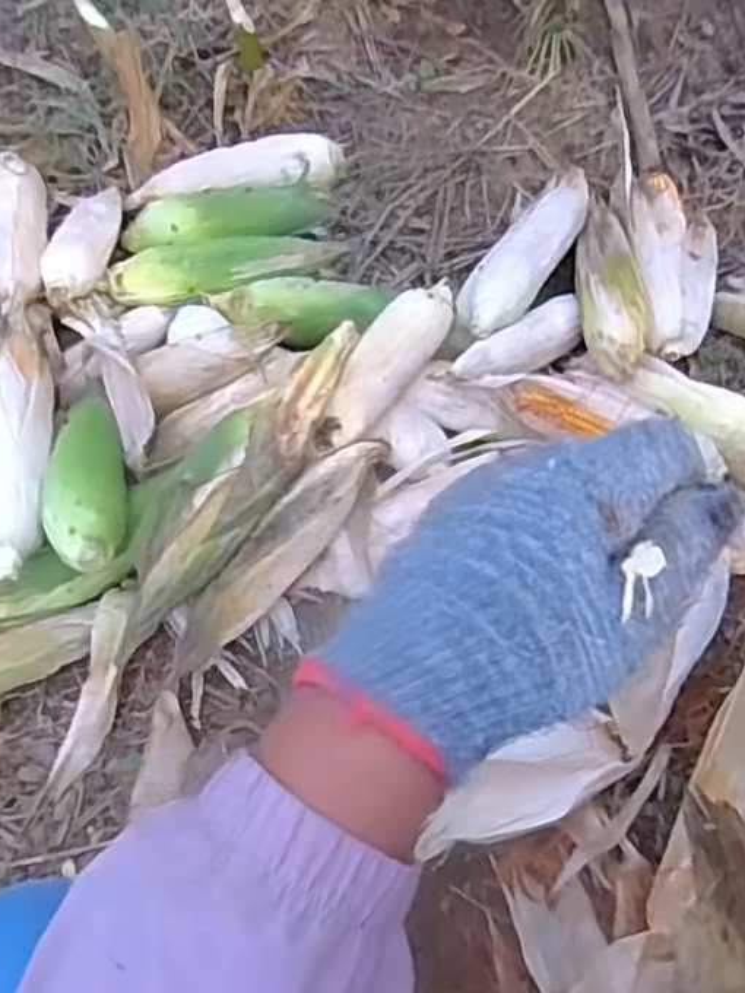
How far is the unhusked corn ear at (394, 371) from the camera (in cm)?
84.0
